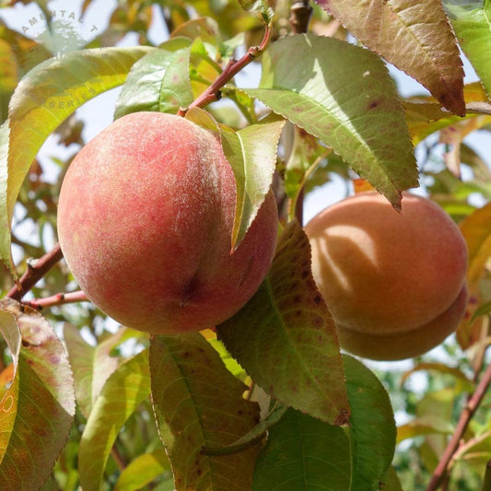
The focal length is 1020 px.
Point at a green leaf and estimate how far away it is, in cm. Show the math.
Location: (290, 336)
Edge pixels: (286, 226), (312, 415)
Size in pixels = sqrt((312 - 286)**2 + (415 - 226)**2) = 191 px
True size ~ 6.4 cm
Depth = focal length * true size / size in pixels = 1020 * 6.4 / 191 = 34.2 cm
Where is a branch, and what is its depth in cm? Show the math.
Location: (228, 74)
Edge pixels: (180, 115), (271, 30)
Size in pixels = sqrt((271 - 180)**2 + (115 - 30)**2) = 125 px
True size ~ 4.4 cm
Depth = focal length * true size / size in pixels = 1020 * 4.4 / 125 = 35.9 cm
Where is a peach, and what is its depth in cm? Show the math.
Location: (159, 227)
Edge pixels: (100, 133), (222, 321)
Size in pixels = sqrt((222 - 100)**2 + (321 - 133)**2) = 224 px
True size ~ 7.0 cm
Depth = focal length * true size / size in pixels = 1020 * 7.0 / 224 = 31.9 cm
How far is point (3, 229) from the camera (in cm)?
34.5
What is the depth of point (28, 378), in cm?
36.1
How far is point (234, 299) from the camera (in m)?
0.331
